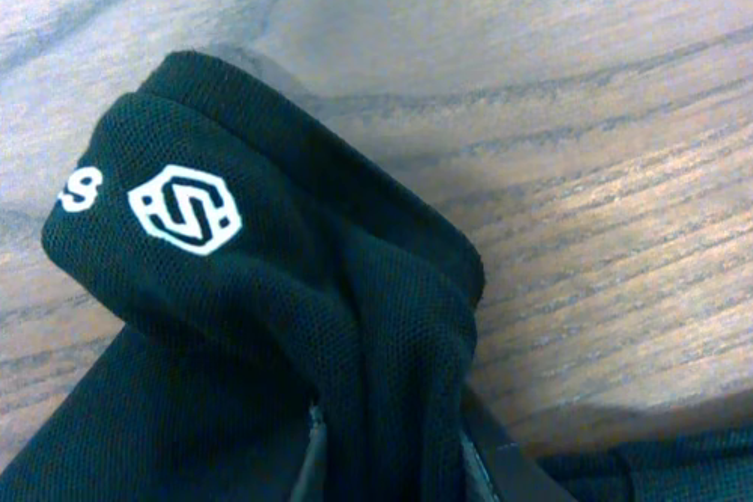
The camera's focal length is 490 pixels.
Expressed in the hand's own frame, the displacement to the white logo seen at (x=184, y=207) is 4 cm left, 3 cm up and 2 cm forward.
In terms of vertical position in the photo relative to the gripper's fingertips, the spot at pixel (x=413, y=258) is further up.
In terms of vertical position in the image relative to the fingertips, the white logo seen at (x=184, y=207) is further up.
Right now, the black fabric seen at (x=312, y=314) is 2 cm from the gripper tips.
